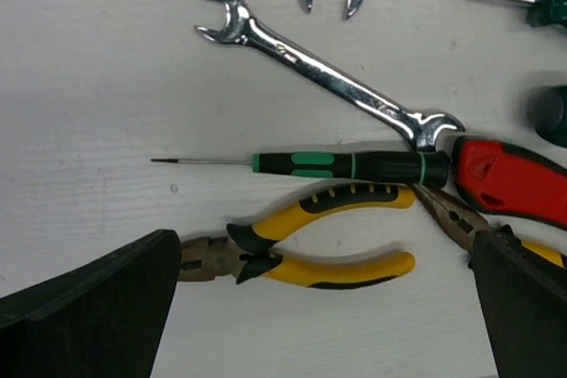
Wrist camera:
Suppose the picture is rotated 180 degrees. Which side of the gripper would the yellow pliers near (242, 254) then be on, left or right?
Right.
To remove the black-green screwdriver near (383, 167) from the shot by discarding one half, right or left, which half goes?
Right.
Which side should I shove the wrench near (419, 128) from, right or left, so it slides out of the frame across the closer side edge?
Left.
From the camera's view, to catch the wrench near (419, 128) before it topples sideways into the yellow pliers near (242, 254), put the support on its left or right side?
Left.
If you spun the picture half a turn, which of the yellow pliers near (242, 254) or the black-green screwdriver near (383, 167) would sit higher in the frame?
The yellow pliers.
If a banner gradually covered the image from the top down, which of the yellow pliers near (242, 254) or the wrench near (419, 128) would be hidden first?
The wrench.
